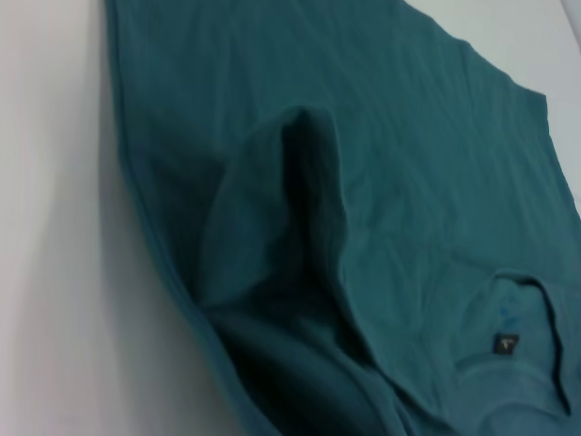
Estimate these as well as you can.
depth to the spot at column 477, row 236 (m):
0.435
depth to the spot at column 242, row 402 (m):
0.224
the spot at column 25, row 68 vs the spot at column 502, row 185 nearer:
spot at column 25, row 68
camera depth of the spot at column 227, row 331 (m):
0.235
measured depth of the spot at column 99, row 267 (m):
0.213
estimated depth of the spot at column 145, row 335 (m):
0.216
